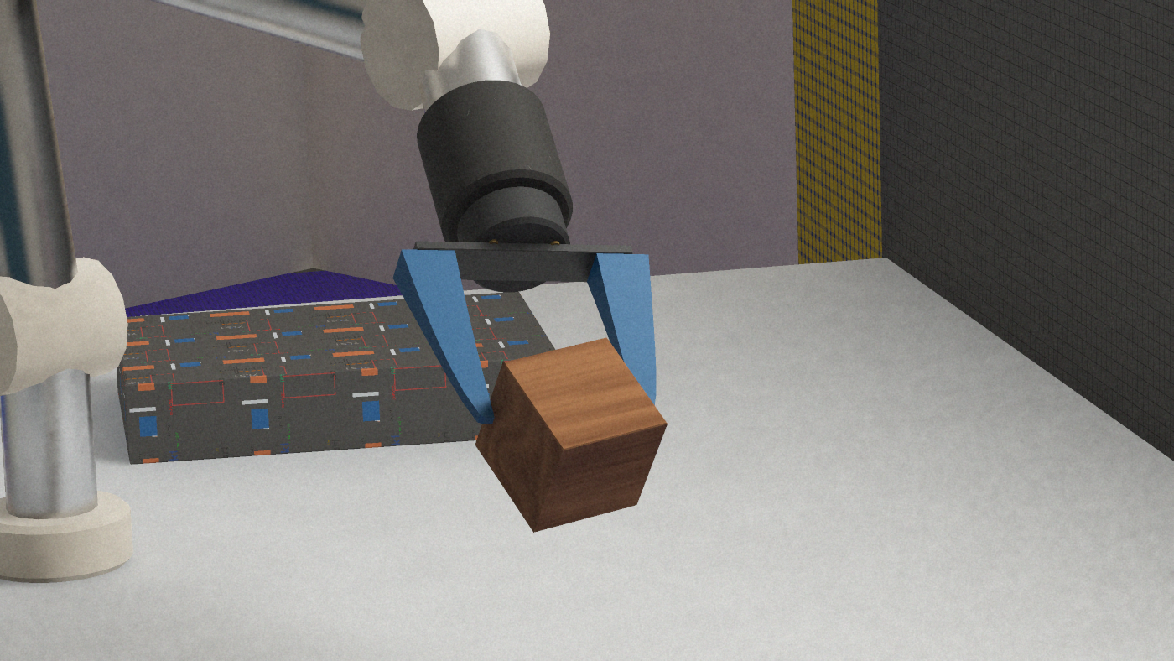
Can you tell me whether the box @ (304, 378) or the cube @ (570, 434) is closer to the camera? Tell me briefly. I'd say the cube.
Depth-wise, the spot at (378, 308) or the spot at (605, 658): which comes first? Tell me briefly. The spot at (605, 658) is closer to the camera.
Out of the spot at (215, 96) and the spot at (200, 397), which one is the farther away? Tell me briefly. It's the spot at (215, 96).
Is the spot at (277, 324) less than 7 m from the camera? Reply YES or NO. YES
